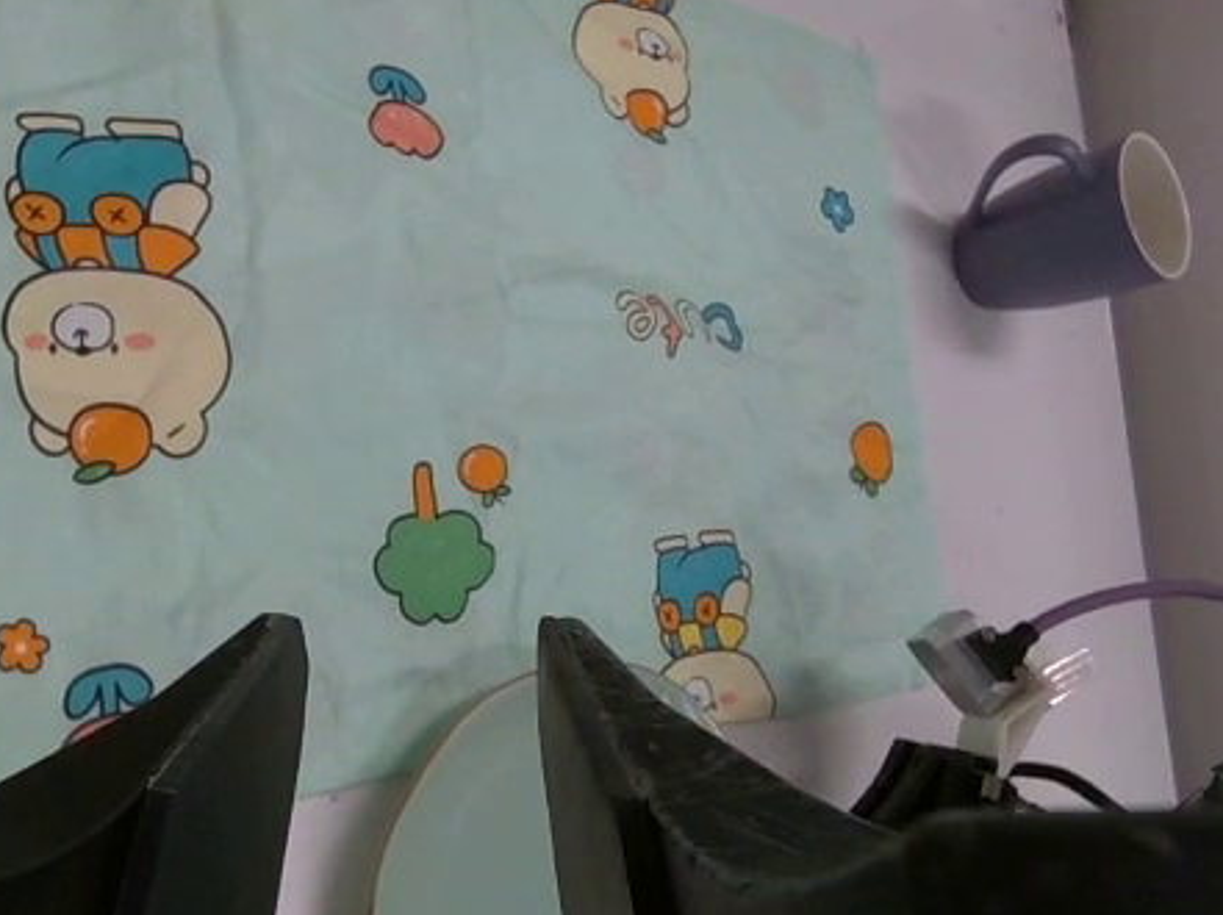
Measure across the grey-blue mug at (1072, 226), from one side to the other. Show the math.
Actual size ≈ 8.8 cm
Edges: (1070, 138), (1074, 299)
Size in the image = √((1074 - 1070)² + (299 - 138)²) = 161 px
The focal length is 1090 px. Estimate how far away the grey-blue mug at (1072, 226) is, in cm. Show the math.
Distance = focal length × actual size / size in the image = 1090 × 8.8 / 161 = 59.6 cm
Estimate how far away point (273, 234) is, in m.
0.382
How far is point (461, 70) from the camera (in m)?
0.443
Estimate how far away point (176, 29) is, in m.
0.372
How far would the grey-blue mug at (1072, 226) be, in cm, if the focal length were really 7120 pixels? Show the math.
Distance = focal length × actual size / size in the image = 7120 × 8.8 / 161 = 389.2 cm
